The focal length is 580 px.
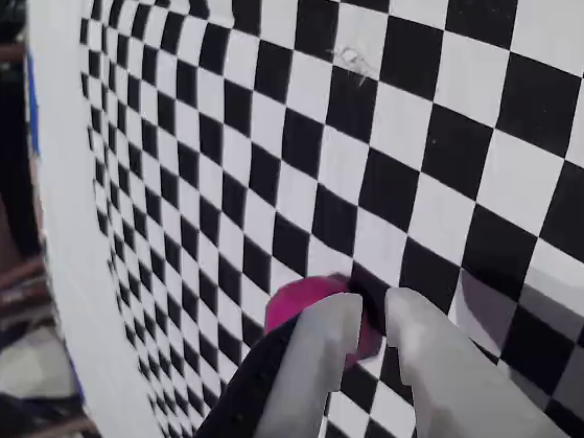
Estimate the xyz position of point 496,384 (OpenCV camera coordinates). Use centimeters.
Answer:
(3.1, 2.6, 8.1)

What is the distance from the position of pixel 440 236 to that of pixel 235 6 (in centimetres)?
11.9

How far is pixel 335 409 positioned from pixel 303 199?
0.288ft

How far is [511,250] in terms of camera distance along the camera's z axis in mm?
136

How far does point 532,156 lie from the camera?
0.124 m

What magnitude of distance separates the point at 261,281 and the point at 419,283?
0.087 meters

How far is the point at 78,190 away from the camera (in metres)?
0.448

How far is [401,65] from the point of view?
150 mm

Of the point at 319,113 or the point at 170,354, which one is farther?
the point at 170,354

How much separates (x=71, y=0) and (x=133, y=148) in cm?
16.1

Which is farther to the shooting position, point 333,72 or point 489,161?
point 333,72

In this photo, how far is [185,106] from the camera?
0.252 m

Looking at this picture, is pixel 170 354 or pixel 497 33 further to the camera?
pixel 170 354

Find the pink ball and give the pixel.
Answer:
(297, 301)

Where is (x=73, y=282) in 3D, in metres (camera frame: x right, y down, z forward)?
(-0.230, 0.067, 0.552)

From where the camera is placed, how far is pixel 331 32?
168mm

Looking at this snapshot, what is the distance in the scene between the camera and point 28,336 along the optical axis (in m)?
1.288

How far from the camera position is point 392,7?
147 mm
